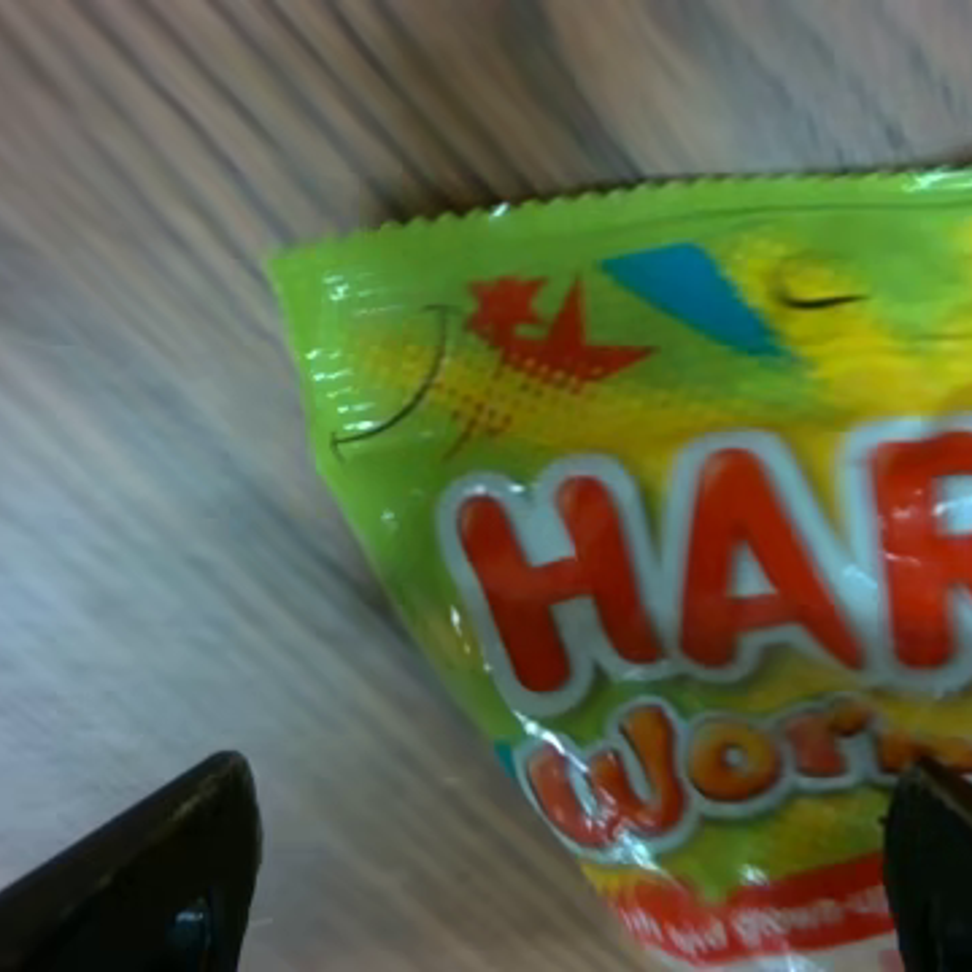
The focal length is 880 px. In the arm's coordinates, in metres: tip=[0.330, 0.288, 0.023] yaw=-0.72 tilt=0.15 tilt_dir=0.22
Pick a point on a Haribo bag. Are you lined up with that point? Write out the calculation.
Haribo bag: pixel (854, 473)
Where the gripper would land: (562, 778)
Offset right in the image: about 0.031 m
Offset up in the image: about 0.035 m
Image right, in the arm's axes = (cos(yaw), sin(yaw)) = (cos(-0.72), sin(-0.72)) = (0.752, -0.659)
Image up, in the arm's axes = (-sin(yaw), cos(yaw)) = (0.659, 0.752)
Move = offset right * image right + offset up * image up = 0.031 * (0.752, -0.659) + 0.035 * (0.659, 0.752) = (0.046, 0.006) m
New position = tip + move = (0.330, 0.288) + (0.046, 0.006) = (0.376, 0.294) m
Length of the move = sqrt(0.046^2 + 0.006^2) = 0.046 m
Lined up (within 0.02 m)? 0.046 >= 0.02, so no
